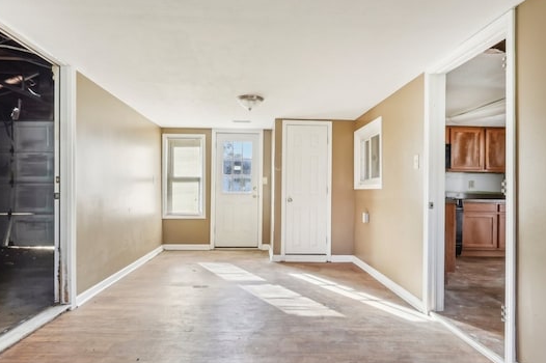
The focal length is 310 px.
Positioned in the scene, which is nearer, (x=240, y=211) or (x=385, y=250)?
(x=385, y=250)

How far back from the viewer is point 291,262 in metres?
4.68

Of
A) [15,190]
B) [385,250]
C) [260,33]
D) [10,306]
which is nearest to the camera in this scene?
[260,33]

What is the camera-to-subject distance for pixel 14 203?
4.59m

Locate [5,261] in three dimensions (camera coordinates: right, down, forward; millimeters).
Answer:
(-3597, 1086, 4102)

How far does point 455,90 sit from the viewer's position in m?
3.72

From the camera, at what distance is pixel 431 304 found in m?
2.70

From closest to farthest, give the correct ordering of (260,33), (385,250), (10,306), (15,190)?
(260,33) < (10,306) < (385,250) < (15,190)

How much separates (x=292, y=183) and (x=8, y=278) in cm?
372

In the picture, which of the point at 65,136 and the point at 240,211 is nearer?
the point at 65,136

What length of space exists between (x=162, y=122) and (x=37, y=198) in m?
2.16

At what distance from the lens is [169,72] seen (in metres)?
2.92

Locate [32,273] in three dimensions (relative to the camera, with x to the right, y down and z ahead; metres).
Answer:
(-2.88, 1.11, 3.66)

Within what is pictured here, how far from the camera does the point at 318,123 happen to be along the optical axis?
4.87 metres

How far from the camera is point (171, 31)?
219cm

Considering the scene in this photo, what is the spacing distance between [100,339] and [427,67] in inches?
133

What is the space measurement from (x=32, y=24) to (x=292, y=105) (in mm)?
2702

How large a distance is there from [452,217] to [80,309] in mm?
3966

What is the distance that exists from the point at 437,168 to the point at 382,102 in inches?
53.4

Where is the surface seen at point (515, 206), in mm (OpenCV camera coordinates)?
(1423, 152, 1846)

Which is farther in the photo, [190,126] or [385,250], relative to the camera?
[190,126]

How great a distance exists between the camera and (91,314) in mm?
2622

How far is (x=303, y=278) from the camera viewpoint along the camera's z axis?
381cm
